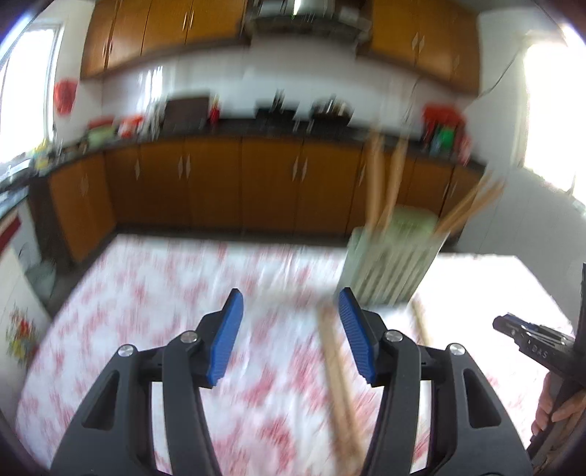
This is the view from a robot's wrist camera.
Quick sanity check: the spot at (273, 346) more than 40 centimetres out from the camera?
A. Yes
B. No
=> B
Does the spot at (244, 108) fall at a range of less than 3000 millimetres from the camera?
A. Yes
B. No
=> A
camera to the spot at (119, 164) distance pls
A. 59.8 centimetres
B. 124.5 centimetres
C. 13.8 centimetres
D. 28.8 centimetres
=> B
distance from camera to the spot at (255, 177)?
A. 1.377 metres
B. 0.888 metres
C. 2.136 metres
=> A
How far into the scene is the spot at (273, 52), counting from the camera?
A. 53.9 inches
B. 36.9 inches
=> A
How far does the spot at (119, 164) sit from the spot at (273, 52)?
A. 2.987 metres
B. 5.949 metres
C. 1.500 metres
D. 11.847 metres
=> C
